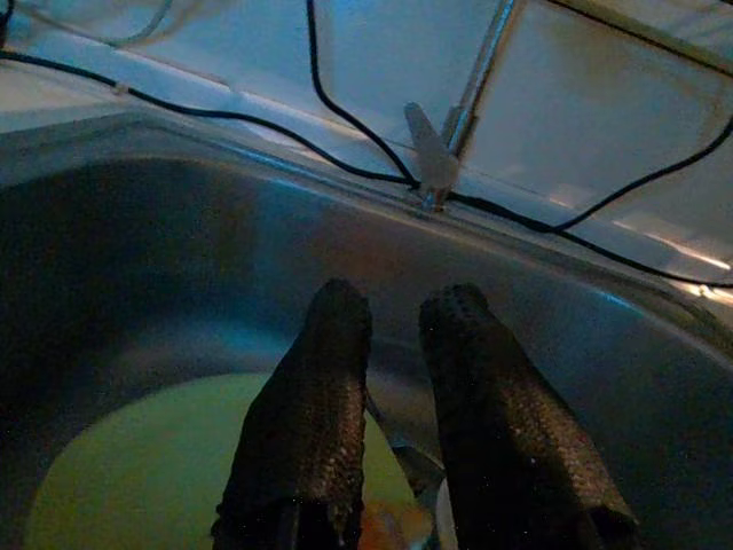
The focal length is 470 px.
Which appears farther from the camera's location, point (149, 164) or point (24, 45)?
point (24, 45)

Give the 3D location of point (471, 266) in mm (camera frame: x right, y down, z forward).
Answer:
(92, -4, 403)

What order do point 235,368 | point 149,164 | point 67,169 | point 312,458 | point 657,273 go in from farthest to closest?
point 657,273 → point 235,368 → point 149,164 → point 67,169 → point 312,458

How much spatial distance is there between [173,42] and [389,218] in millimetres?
262

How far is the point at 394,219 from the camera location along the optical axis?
0.393 metres

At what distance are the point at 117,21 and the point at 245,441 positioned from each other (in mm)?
480

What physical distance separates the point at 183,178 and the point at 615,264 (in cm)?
41.3

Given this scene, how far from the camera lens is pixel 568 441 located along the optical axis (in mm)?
61

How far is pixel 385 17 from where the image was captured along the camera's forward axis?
40.0 cm

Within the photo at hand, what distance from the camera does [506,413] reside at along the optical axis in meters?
0.064

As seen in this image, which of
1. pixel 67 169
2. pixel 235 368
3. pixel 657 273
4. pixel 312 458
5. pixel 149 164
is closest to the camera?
pixel 312 458

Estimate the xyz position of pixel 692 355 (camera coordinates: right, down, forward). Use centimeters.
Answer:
(24.7, 6.4, 34.5)

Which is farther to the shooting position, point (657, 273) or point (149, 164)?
point (657, 273)

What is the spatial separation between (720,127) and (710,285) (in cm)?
16.2

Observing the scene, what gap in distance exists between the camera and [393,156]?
0.444 meters

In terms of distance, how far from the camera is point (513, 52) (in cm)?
40.5

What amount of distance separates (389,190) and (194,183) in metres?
0.168

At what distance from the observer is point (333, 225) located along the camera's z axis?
0.395m

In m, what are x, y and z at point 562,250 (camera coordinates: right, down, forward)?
(0.188, -0.020, 0.436)

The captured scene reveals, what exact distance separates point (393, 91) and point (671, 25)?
24.1cm

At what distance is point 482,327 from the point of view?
3.25 inches

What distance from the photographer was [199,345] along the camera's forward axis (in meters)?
0.401

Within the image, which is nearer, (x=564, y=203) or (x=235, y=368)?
(x=235, y=368)
